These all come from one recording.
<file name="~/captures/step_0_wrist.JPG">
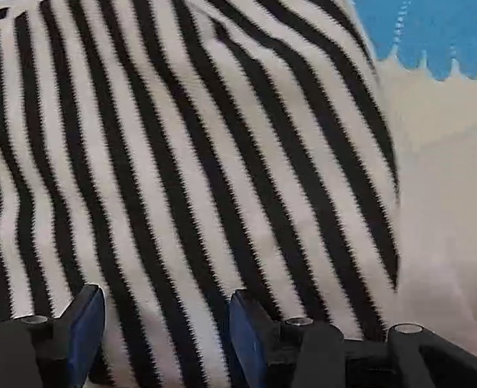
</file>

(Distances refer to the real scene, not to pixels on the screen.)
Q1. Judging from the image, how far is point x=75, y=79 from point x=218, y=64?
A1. I get 6.1 centimetres.

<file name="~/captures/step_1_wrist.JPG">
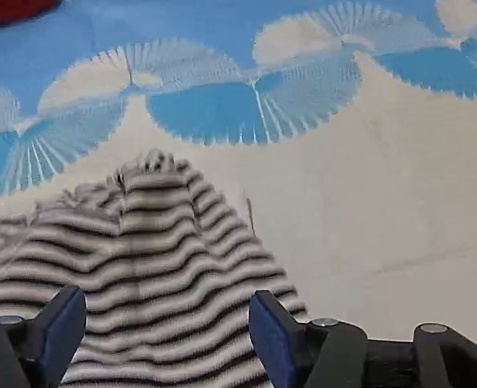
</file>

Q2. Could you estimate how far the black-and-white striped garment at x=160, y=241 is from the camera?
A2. Around 36.0 centimetres.

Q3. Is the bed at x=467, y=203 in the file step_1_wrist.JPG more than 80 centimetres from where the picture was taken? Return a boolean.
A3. False

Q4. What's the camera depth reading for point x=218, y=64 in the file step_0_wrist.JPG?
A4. About 18.7 centimetres.

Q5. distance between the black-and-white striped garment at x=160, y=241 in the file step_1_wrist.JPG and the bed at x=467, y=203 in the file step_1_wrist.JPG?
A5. My estimate is 27.2 centimetres.

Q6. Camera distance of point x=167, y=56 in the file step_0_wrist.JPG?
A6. It's about 19.2 centimetres away.

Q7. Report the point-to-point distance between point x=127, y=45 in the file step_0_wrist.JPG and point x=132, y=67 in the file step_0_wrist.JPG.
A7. I get 1.1 centimetres.

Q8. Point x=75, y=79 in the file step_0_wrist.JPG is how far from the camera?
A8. The camera is 19.5 centimetres from point x=75, y=79 in the file step_0_wrist.JPG.

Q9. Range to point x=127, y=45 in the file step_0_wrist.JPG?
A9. 19.7 centimetres.

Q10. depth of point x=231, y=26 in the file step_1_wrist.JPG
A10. It's roughly 74.3 centimetres from the lens.

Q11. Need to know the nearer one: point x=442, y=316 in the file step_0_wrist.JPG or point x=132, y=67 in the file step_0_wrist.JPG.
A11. It looks like point x=442, y=316 in the file step_0_wrist.JPG is nearer.

